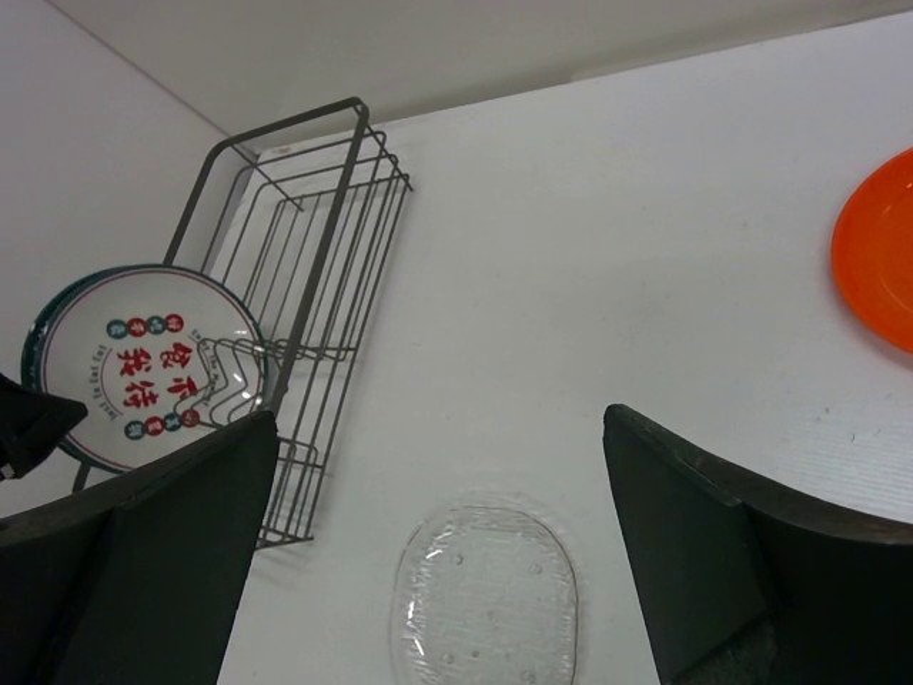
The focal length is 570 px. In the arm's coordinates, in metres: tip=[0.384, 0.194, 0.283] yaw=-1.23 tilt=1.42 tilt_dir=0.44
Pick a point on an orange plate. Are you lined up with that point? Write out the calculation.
Orange plate: at (883, 259)
Where the gripper would land if lowered vertically: (673, 554)
Error right in the image ~ 0.151 m
Error up in the image ~ 0.146 m
Image right, in the arm's axes = (cos(yaw), sin(yaw)) = (cos(-1.23), sin(-1.23)) = (0.334, -0.942)
Image up, in the arm's axes = (-sin(yaw), cos(yaw)) = (0.942, 0.334)
Move = error right * image right + error up * image up = 0.151 * (0.334, -0.942) + 0.146 * (0.942, 0.334) = (0.188, -0.093) m
Target = tip + move = (0.384, 0.194) + (0.188, -0.093) = (0.572, 0.101) m
Length of the move = sqrt(0.188**2 + (-0.093)**2) = 0.210 m
Lined up (within 0.02 m)? 0.210 >= 0.02, so no
